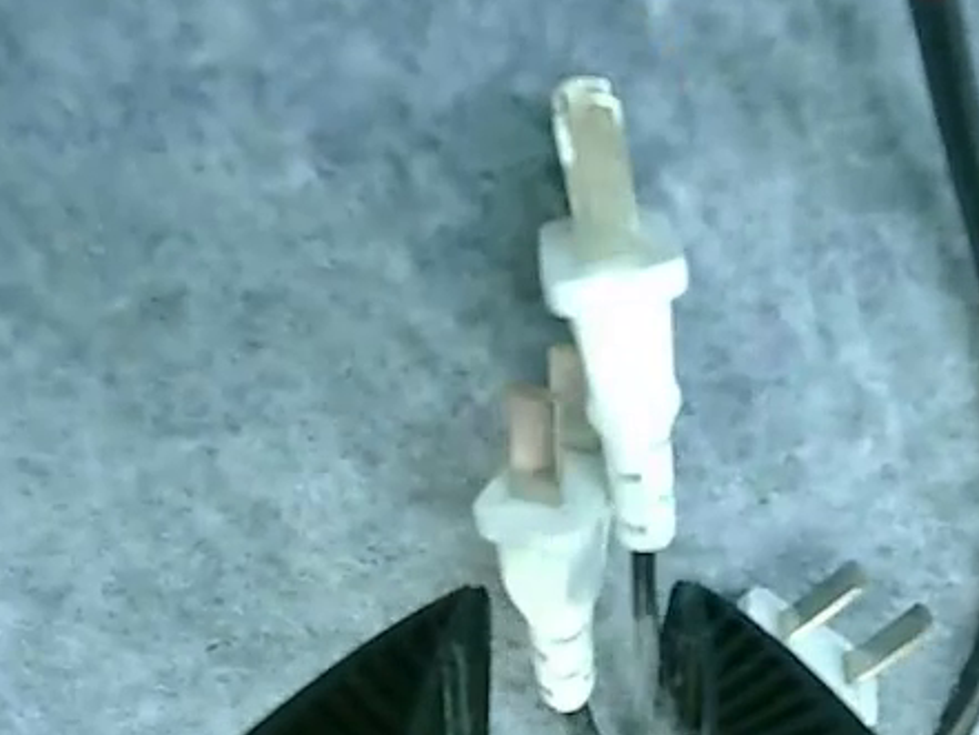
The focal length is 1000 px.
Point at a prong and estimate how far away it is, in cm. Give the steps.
Pixel: (909, 627)
Endpoints: (844, 676), (932, 615)
Size in the image = √((932 - 844)² + (676 - 615)²) = 107 px
Physical size ≈ 1.6 cm
Depth = focal length × physical size / size in the image = 1000 × 1.6 / 107 = 15.0 cm
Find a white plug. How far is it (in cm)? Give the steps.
Pixel: (613, 260)
Endpoints: (570, 327), (681, 293)
Size in the image = √((681 - 570)² + (327 - 293)²) = 116 px
Physical size ≈ 1.2 cm
Depth = focal length × physical size / size in the image = 1000 × 1.2 / 116 = 10.3 cm
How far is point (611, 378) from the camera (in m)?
0.111
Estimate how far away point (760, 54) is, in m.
0.107
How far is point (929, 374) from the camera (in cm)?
12.5
